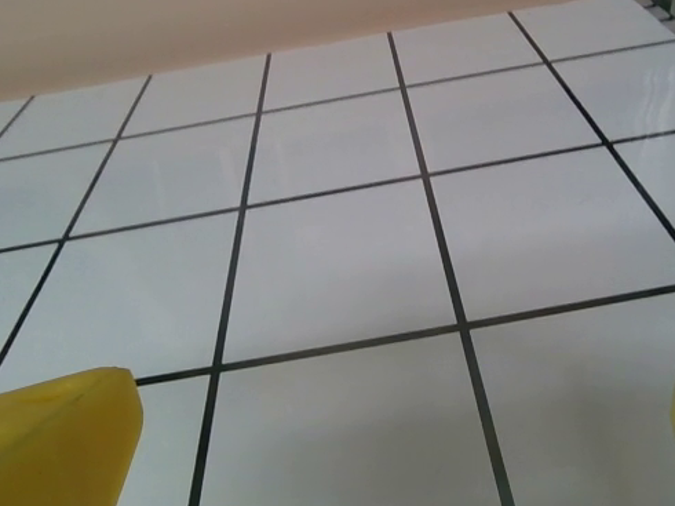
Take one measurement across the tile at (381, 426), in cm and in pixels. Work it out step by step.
True size: about 9.6 cm
Opposite edges: (214, 426), (480, 426)
Size in the image = 480 - 214 = 266 px
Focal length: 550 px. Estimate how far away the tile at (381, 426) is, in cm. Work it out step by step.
Distance from the camera = focal length * true size / size in the image = 550 * 9.6 / 266 = 19.8 cm
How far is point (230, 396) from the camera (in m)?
0.205
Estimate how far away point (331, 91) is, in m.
0.382
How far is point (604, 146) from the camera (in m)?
0.292
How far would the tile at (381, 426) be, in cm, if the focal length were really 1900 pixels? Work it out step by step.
Distance from the camera = focal length * true size / size in the image = 1900 * 9.6 / 266 = 68.6 cm
